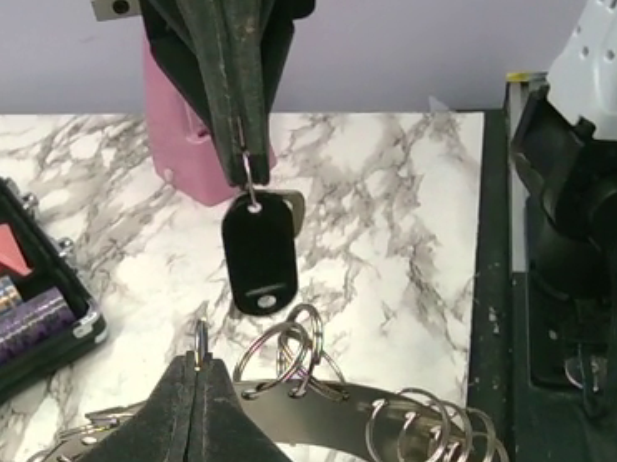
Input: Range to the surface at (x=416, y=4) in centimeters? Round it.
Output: 70
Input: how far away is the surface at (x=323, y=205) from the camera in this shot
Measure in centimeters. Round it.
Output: 61
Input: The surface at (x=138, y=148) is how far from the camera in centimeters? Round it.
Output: 72
